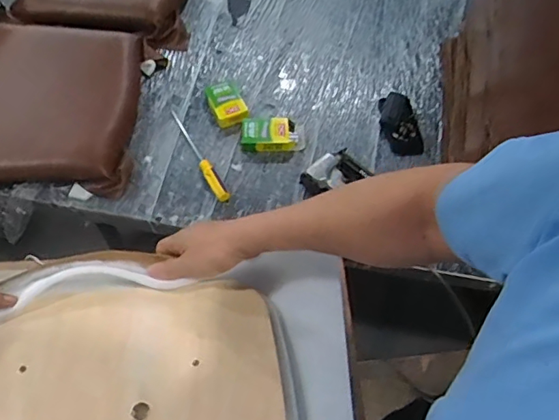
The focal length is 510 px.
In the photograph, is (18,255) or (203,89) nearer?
(203,89)

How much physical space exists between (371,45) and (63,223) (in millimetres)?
1203

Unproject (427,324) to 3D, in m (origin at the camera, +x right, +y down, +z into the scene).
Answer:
(0.464, 0.357, 1.607)

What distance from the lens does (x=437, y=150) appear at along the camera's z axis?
119.0 centimetres

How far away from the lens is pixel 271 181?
3.830 feet

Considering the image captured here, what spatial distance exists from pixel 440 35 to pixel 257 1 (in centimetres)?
51.3

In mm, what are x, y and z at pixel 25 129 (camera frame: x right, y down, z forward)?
(-724, -229, 1465)

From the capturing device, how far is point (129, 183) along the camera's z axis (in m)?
1.16

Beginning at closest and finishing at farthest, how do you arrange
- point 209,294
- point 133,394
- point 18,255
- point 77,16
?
point 133,394 < point 209,294 < point 77,16 < point 18,255

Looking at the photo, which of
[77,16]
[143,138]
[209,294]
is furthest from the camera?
[77,16]

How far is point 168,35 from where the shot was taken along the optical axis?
1380mm

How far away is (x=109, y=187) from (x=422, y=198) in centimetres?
82.6

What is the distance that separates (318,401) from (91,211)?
75.1 cm

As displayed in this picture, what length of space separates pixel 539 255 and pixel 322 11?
127.3 cm

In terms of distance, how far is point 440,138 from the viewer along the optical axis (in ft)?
3.92

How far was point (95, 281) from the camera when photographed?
0.62 meters

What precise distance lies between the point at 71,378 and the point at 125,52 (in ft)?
3.23

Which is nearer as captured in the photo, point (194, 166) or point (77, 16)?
point (194, 166)

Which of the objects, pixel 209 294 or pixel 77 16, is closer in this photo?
pixel 209 294

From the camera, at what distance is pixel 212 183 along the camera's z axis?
1.14m

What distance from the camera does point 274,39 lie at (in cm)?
138.7

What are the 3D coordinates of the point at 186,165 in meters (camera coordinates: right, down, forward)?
(-0.216, -0.103, 1.189)

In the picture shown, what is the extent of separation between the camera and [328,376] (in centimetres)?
60.0
